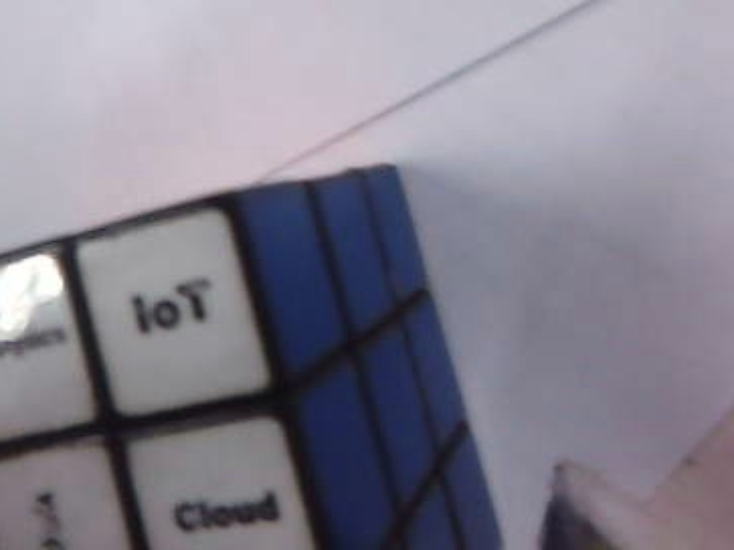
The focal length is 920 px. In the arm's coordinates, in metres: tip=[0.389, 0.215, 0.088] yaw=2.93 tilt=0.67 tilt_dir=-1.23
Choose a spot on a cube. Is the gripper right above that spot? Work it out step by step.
Cube: pixel (152, 453)
Going straight down, the gripper lands at: (176, 516)
Gap right in the picture ≈ 0.002 m
Gap up in the picture ≈ 0.010 m
Picture right, in the arm's axes = (cos(yaw), sin(yaw)) = (cos(2.93), sin(2.93)) = (-0.978, 0.210)
Picture up, in the arm's axes = (-sin(yaw), cos(yaw)) = (-0.210, -0.978)
Move = gap right × picture right + gap up × picture up = 0.002 × (-0.978, 0.210) + 0.010 × (-0.210, -0.978) = (-0.004, -0.009) m
Goal = tip + move = (0.389, 0.215) + (-0.004, -0.009) = (0.385, 0.206) m
Length of the move = √((-0.004)² + (-0.009)²) = 0.010 m
Lined up (within 0.02 m)? 0.010 < 0.02, so yes
